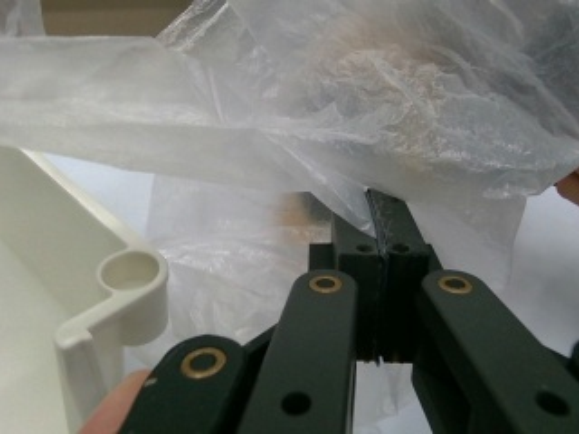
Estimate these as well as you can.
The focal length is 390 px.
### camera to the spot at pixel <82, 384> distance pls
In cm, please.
Roughly 10.9 cm from the viewpoint.

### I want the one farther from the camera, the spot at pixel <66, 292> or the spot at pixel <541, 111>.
The farther one is the spot at pixel <66, 292>.

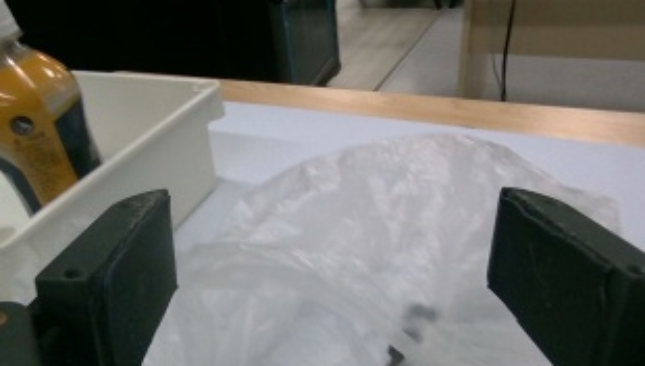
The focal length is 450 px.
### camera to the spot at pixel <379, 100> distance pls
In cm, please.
Roughly 50.4 cm from the viewpoint.

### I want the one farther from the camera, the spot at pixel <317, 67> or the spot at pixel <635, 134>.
The farther one is the spot at pixel <317, 67>.

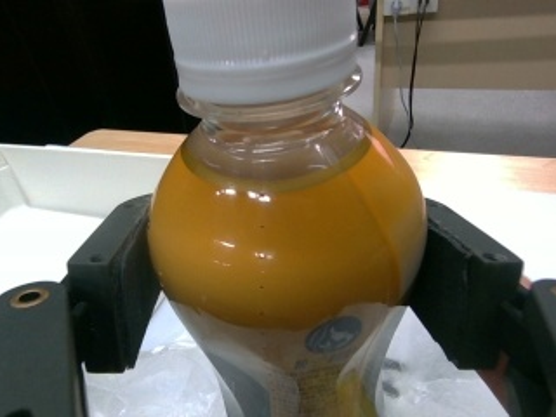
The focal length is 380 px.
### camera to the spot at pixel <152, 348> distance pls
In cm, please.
Roughly 27.6 cm from the viewpoint.

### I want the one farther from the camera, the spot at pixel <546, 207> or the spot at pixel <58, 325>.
The farther one is the spot at pixel <546, 207>.

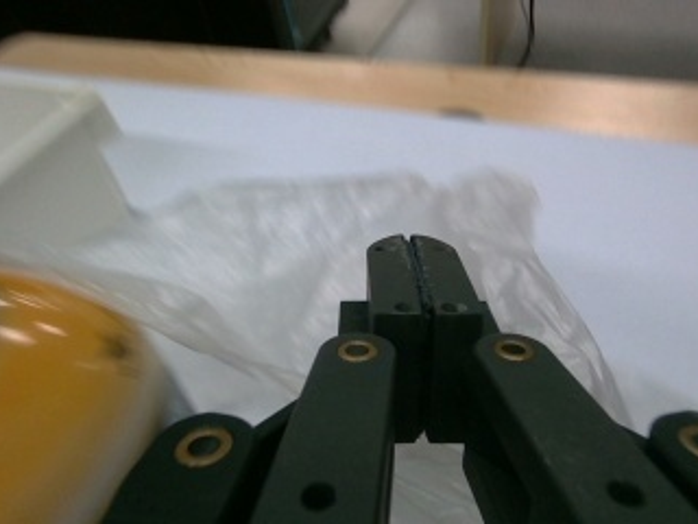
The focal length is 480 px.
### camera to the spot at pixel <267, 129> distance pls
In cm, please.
Roughly 34.5 cm from the viewpoint.

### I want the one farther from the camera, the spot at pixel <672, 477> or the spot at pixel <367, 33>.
The farther one is the spot at pixel <367, 33>.

